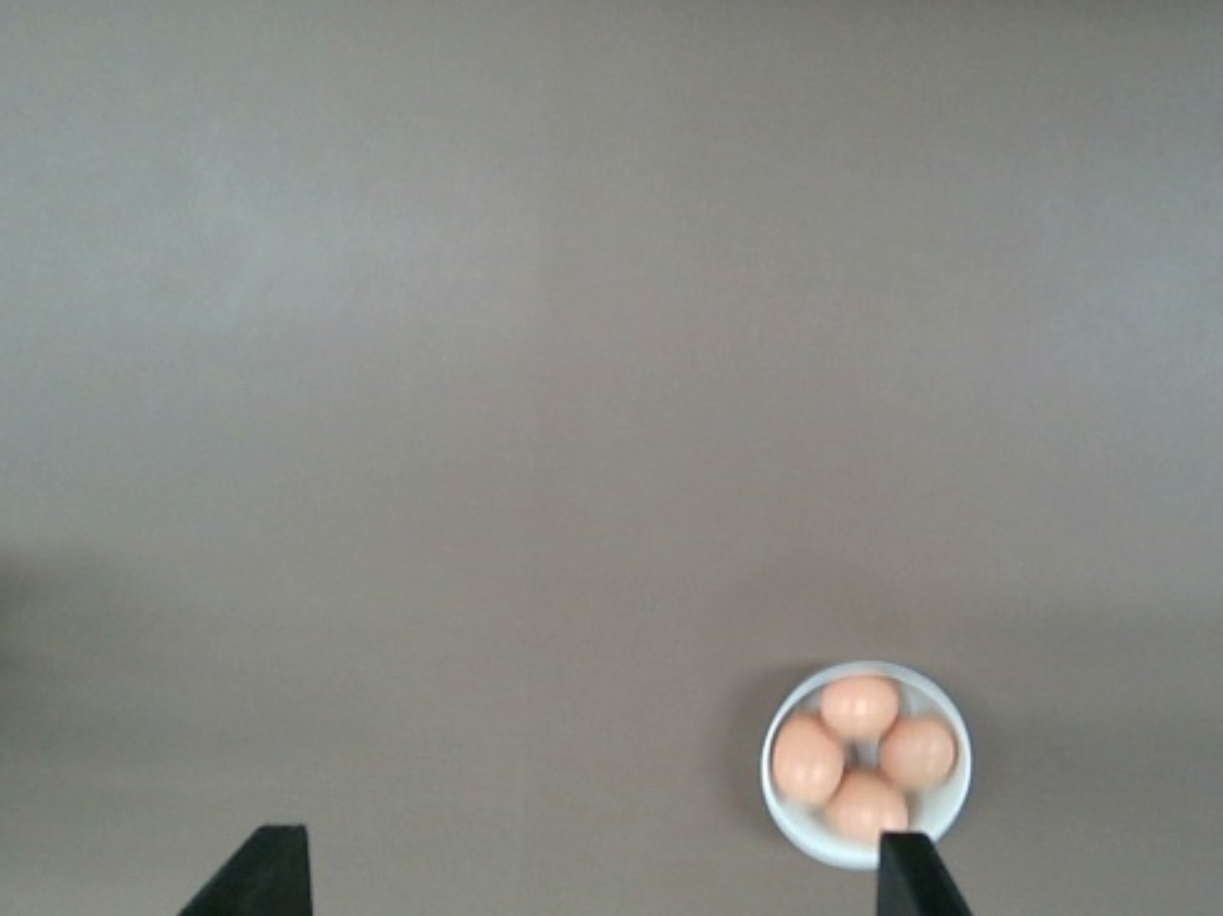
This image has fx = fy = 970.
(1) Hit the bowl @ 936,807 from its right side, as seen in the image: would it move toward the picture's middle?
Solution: yes
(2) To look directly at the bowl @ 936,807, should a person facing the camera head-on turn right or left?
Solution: left
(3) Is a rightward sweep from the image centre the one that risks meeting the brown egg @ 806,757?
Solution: yes
